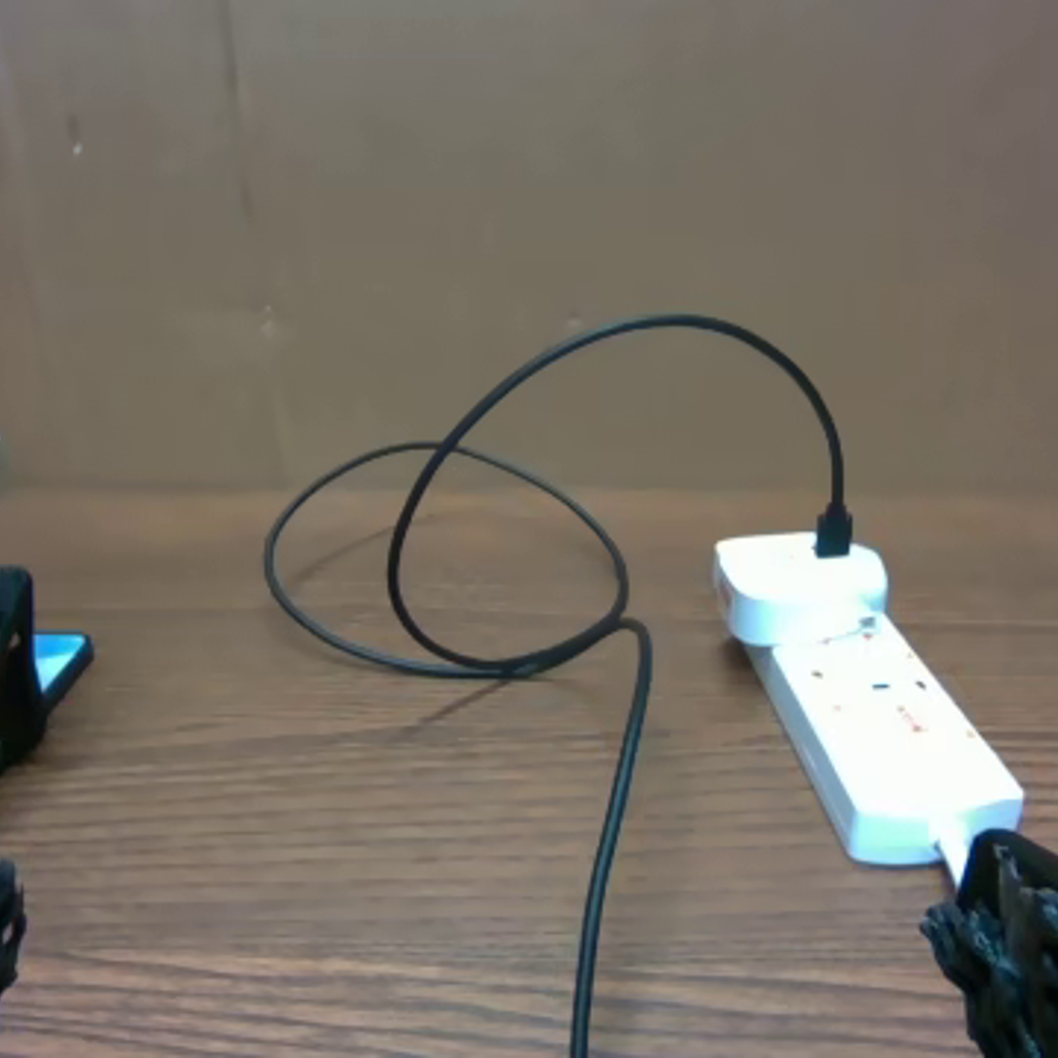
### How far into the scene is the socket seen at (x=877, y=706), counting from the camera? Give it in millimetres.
The socket seen at (x=877, y=706) has a depth from the camera of 373 millimetres.

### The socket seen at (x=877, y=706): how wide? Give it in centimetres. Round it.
In reality, the socket seen at (x=877, y=706) is 6 centimetres wide.

